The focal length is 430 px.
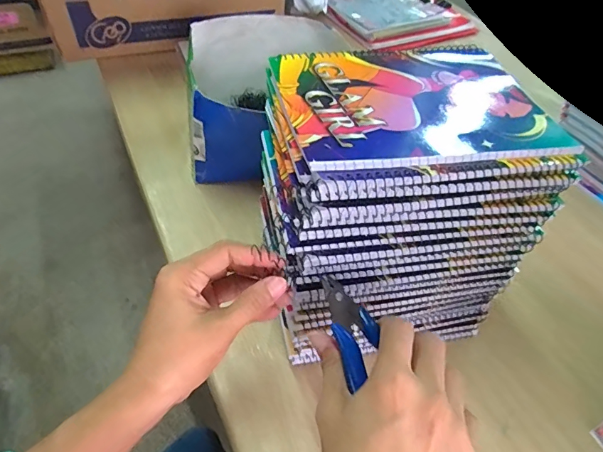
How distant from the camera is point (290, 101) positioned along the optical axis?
1.012 ft

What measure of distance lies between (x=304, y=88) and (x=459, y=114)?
11.4 cm

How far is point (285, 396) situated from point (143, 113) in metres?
0.511

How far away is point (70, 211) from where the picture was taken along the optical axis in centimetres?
185.9

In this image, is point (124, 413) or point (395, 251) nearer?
point (124, 413)

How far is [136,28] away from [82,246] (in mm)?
1062

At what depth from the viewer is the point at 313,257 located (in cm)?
30.1

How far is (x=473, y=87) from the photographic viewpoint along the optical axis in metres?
0.340

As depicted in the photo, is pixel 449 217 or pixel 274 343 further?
pixel 274 343

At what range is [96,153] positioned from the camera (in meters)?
2.070

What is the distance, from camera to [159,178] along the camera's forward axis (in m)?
0.593

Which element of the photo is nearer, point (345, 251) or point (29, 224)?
point (345, 251)

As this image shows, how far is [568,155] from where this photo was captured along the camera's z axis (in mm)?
295

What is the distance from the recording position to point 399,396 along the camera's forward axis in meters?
0.228

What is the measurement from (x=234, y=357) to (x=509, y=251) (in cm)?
26.6

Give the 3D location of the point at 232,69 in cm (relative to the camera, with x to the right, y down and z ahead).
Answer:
(-10.3, -23.2, 64.0)

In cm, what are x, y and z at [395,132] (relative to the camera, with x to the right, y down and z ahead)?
(6.3, -6.3, 28.9)

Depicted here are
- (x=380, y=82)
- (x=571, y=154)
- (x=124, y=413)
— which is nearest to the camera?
(x=124, y=413)

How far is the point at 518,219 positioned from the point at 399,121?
116 millimetres

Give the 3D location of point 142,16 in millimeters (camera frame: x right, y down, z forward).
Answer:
(-289, -380, 784)

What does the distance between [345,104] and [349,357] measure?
0.570 feet

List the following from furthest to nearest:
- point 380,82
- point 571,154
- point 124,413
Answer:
point 380,82 > point 571,154 > point 124,413

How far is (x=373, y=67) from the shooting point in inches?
13.83
